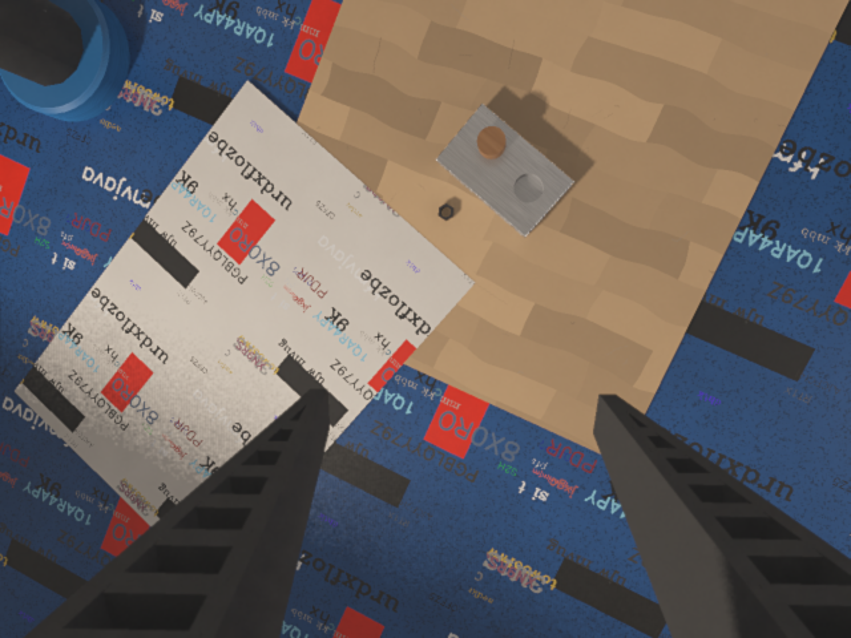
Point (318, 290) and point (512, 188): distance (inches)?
About 5.8 inches.
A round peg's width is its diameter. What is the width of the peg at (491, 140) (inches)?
About 0.7 inches.
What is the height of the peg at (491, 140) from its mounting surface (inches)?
About 0.4 inches.
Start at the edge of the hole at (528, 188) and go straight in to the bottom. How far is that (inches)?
About 0.3 inches.
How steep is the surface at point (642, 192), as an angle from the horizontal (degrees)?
About 0 deg.
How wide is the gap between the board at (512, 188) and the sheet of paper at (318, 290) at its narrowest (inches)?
About 1.7 inches.
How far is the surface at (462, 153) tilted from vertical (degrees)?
About 90 deg.
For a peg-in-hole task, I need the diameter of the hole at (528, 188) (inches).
About 0.7 inches.
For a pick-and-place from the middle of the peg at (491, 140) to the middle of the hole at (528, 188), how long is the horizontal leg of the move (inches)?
About 1.4 inches.
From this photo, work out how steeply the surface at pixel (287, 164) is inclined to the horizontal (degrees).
About 0 deg.
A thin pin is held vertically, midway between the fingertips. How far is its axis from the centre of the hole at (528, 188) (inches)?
About 3.7 inches.
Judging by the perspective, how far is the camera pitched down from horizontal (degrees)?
About 80 deg.
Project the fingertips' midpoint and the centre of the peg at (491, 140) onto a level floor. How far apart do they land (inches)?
About 4.6 inches.
